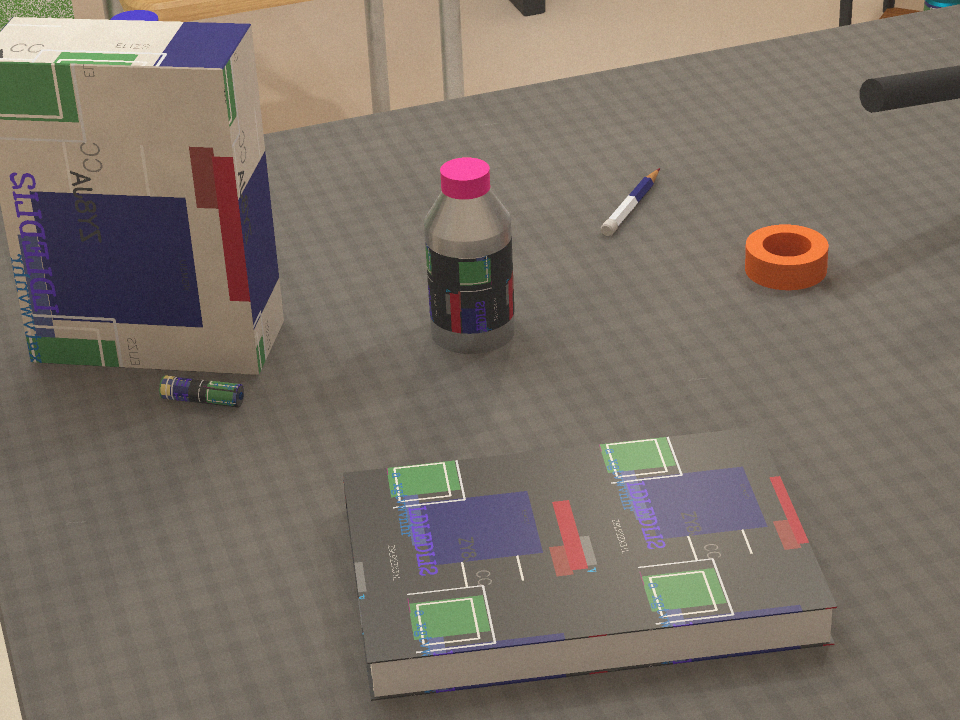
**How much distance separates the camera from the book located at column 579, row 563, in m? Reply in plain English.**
The book located at column 579, row 563 has a depth from the camera of 1.05 m.

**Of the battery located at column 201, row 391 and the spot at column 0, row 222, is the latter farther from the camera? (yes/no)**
yes

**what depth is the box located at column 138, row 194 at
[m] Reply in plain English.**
The image puts the box located at column 138, row 194 at a depth of 1.20 m.

